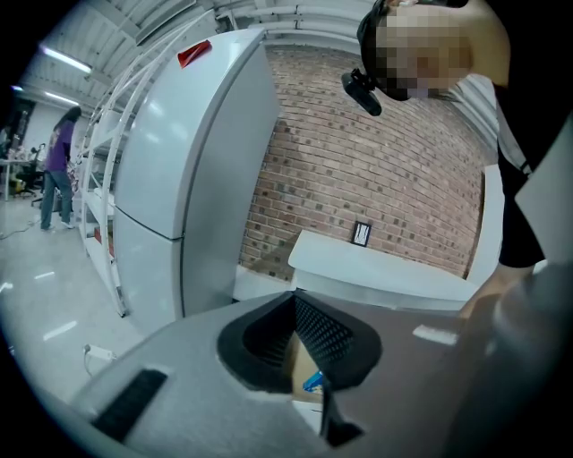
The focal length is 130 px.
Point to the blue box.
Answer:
[312, 382]

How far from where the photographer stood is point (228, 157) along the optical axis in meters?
0.46

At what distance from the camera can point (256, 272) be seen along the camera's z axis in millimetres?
928

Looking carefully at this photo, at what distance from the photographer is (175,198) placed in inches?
11.51

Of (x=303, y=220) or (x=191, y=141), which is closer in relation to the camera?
(x=191, y=141)

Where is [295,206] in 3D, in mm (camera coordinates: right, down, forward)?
(40, -135, 854)

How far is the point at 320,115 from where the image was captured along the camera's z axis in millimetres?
770

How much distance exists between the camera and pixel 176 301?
14.05 inches

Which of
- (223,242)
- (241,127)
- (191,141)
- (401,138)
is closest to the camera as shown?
(191,141)

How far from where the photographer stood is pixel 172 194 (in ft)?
0.95

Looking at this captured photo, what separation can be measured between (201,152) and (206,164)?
0.04 metres

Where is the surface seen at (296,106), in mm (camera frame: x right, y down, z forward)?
(58, -875, 779)

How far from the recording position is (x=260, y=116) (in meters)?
0.55

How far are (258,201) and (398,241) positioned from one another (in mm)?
1012

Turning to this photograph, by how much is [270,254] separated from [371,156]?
949 millimetres

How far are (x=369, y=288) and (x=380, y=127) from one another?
3.512ft

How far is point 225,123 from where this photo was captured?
36.5cm

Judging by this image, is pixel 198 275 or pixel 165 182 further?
pixel 198 275
